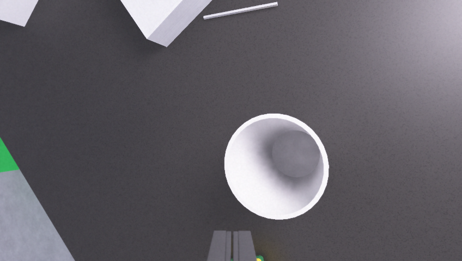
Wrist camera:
<question>Is the gripper to the left of the cup at (276, 166) in the image?</question>
<answer>yep</answer>
<question>Left or right of the claw is point (135, 174)? Answer in a sentence.</question>
<answer>I'd say left.</answer>
<question>How far is the driver bit at (241, 10) from the end of the gripper fingers? A rough figure will do. Answer in a sentence.</question>
<answer>It's 250 millimetres.</answer>
